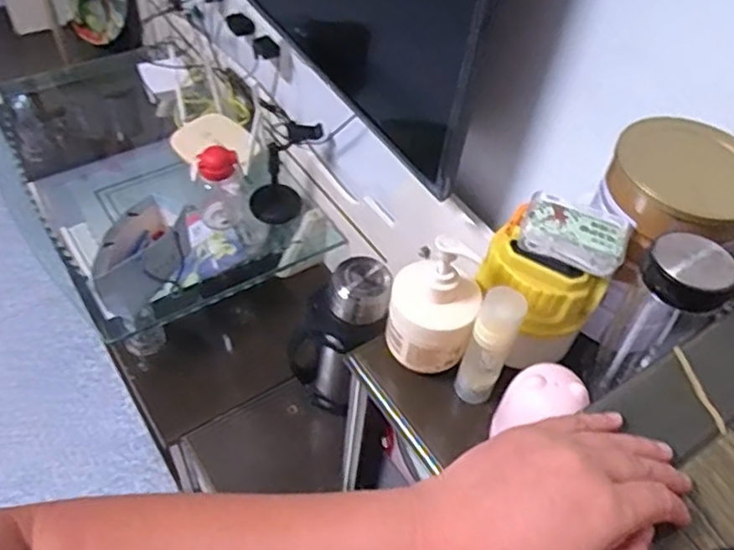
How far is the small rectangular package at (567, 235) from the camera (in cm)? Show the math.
Endpoints: (523, 217), (625, 253)
Actual span ~ 9.1 cm
Span in the image = sqrt((625 - 523)**2 + (253 - 217)**2) = 108 px
Focal length ~ 650 px
Distance = focal length * actual span / span in the image = 650 * 9.1 / 108 = 54.8 cm
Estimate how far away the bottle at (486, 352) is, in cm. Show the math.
Endpoints: (511, 287), (464, 402)
Actual span ~ 10.5 cm
Span in the image = sqrt((511 - 464)**2 + (402 - 287)**2) = 124 px
Distance = focal length * actual span / span in the image = 650 * 10.5 / 124 = 55.0 cm
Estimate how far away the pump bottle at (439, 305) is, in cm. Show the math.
Endpoints: (454, 239), (412, 371)
Actual span ~ 11.8 cm
Span in the image = sqrt((454 - 412)**2 + (371 - 239)**2) = 139 px
Distance = focal length * actual span / span in the image = 650 * 11.8 / 139 = 55.2 cm
